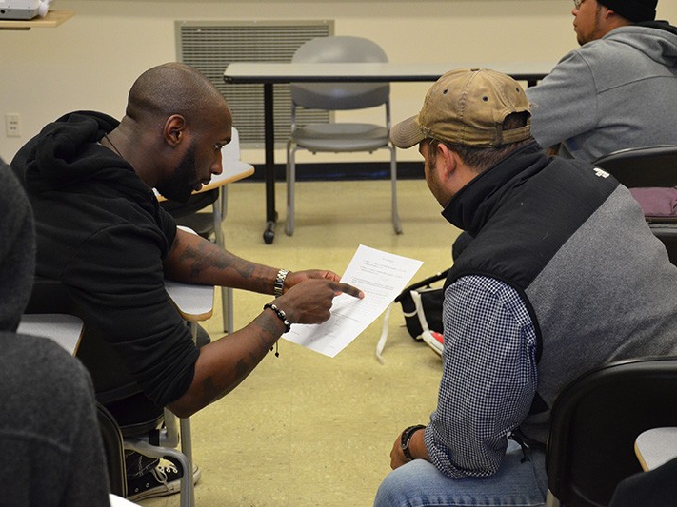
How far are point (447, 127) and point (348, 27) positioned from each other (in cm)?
384

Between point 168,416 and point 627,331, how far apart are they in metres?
1.03

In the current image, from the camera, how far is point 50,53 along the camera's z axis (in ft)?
17.2

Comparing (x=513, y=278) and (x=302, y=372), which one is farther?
(x=302, y=372)

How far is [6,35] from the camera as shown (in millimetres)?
5171

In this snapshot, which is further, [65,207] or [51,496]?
[65,207]

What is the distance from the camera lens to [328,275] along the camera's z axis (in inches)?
83.1

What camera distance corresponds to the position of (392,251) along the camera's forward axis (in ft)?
13.9

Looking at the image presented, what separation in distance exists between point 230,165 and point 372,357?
829 mm

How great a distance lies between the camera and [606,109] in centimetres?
278

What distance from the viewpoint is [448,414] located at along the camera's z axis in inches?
58.0

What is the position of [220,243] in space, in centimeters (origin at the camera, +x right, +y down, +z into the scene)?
(-41, -4, 318)

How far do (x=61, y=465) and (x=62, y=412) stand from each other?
0.04 metres

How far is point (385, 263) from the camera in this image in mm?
2038

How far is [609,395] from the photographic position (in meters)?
1.38

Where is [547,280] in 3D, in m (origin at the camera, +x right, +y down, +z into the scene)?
(0.32, 0.04, 1.39)

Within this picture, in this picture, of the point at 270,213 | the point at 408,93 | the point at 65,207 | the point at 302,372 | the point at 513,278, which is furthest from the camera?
the point at 408,93

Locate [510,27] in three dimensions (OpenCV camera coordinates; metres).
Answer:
(1.00, -1.31, 5.31)

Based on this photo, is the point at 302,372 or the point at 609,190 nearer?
the point at 609,190

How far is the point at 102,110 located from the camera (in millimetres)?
5303

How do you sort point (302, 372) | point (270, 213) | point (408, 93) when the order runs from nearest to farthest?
1. point (302, 372)
2. point (270, 213)
3. point (408, 93)

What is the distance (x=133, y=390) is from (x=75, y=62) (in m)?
3.78

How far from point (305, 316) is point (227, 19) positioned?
145 inches
